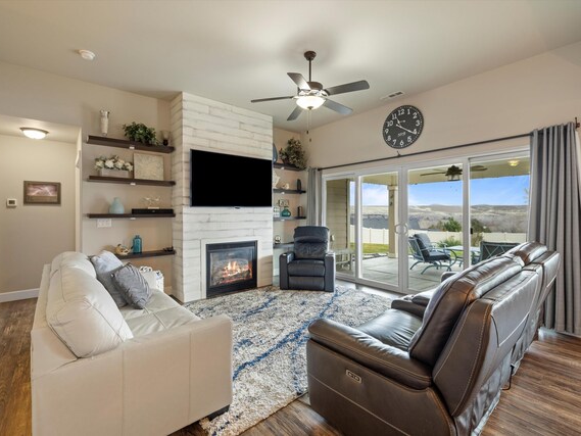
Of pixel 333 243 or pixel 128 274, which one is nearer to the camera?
pixel 128 274

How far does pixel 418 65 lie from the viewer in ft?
11.3

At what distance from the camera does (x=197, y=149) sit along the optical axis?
424cm

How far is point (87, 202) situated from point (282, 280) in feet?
9.85

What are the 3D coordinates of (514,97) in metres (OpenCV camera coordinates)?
(2.65, -1.43, 3.43)

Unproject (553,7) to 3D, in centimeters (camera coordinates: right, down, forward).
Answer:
(226, -180, 248)

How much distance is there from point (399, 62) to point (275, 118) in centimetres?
251

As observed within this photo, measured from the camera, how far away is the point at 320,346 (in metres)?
1.69

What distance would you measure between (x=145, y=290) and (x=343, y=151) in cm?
409

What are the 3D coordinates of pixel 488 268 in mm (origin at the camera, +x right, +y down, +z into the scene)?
(1006, 255, 1468)

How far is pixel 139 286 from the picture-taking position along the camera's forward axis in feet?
8.22

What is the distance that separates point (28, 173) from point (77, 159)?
79 centimetres

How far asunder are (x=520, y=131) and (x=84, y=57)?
16.6 feet

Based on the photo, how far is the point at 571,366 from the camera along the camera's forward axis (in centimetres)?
247

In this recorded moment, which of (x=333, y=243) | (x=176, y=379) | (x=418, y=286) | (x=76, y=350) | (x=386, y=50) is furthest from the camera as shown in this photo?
(x=333, y=243)

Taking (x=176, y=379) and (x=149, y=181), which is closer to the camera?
(x=176, y=379)

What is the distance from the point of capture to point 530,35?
9.42 feet

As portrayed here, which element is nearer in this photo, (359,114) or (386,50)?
(386,50)

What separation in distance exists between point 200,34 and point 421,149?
3.29 metres

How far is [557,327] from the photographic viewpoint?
9.96 feet

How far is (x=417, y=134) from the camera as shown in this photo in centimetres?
433

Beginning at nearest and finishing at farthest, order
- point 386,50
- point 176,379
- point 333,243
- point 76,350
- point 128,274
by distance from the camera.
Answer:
point 76,350 < point 176,379 < point 128,274 < point 386,50 < point 333,243

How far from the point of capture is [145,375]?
147cm
